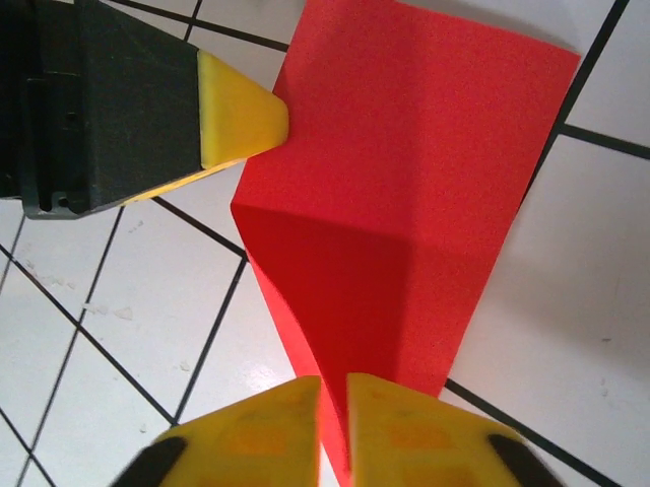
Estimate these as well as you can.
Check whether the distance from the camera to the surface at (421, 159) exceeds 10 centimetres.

yes

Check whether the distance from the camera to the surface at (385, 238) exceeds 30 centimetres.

no

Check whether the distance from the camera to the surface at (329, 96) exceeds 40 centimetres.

no

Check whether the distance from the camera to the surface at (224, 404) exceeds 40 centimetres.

no

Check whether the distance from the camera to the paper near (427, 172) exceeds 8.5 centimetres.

yes

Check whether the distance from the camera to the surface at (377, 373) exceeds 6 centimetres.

yes

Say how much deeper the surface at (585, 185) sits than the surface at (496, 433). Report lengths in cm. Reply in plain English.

About 7.1 centimetres.

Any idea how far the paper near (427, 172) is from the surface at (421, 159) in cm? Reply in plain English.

About 0.5 centimetres.

